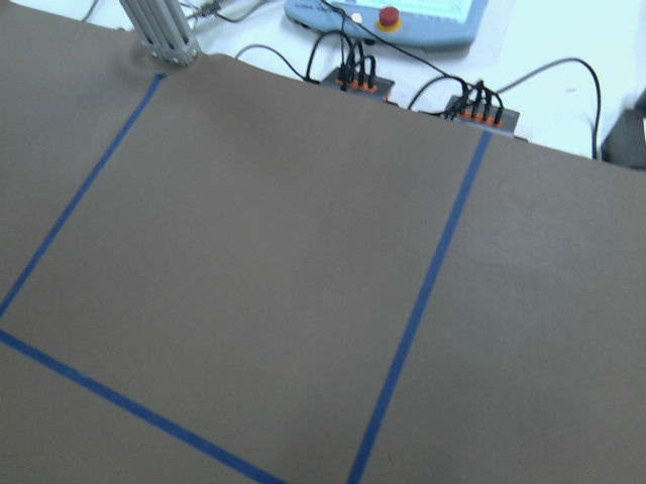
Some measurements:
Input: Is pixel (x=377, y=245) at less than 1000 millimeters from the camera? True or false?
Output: true
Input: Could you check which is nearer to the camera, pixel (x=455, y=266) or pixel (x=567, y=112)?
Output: pixel (x=455, y=266)
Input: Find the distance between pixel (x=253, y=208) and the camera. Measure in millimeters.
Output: 501 millimeters
